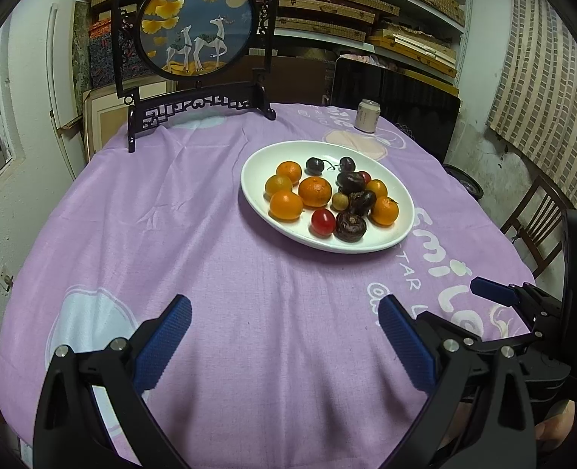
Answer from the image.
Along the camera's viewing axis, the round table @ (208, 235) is 0.258 m out.
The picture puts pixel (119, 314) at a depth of 0.171 m.
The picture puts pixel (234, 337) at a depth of 0.187 m.
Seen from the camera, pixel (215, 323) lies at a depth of 0.193 m.
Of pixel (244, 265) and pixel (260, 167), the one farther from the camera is pixel (260, 167).
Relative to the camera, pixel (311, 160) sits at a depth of 0.362 m.
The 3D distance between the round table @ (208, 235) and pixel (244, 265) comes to 0.057 m.
